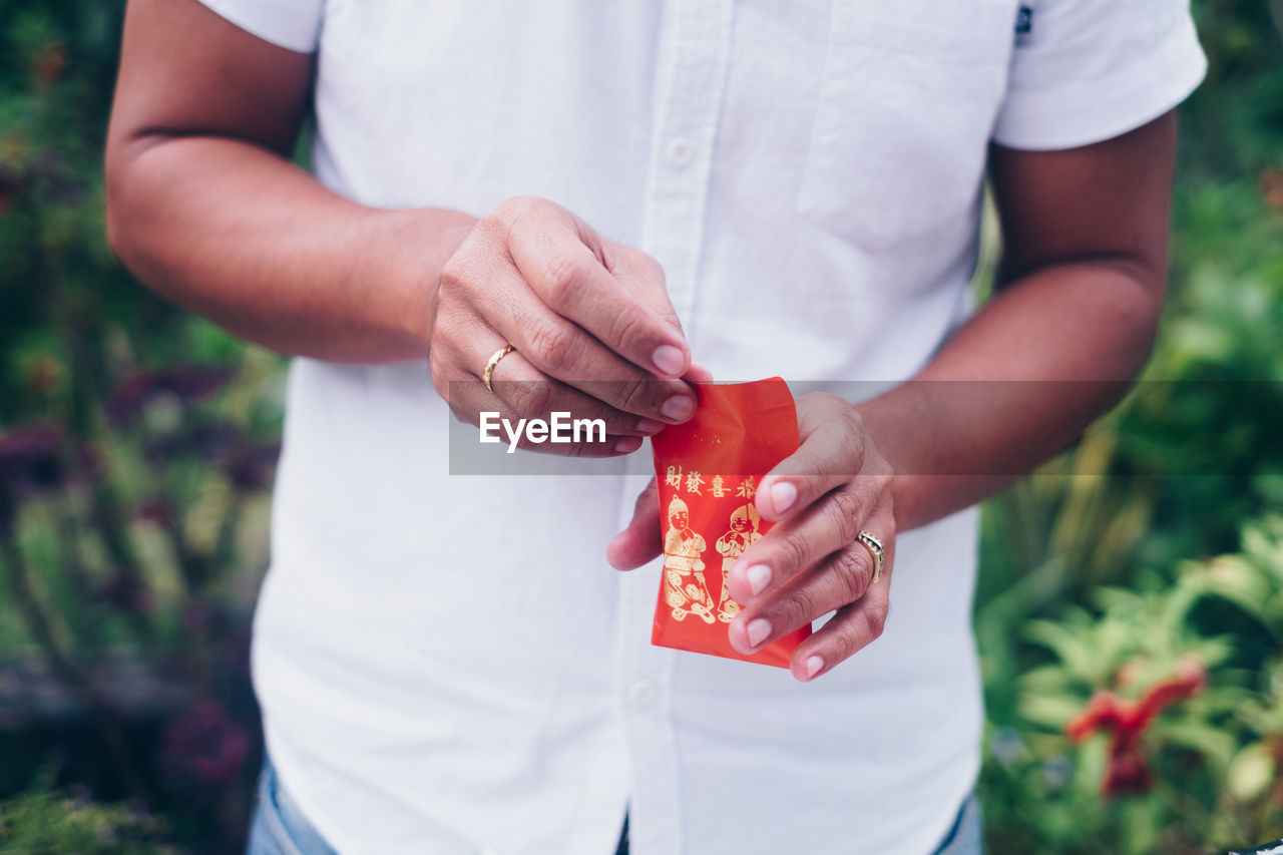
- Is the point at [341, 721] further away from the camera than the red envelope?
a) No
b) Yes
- b)
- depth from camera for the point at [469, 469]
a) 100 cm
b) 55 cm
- b)
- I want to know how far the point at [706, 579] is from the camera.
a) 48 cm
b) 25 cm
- a)
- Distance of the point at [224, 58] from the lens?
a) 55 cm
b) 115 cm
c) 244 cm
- a)
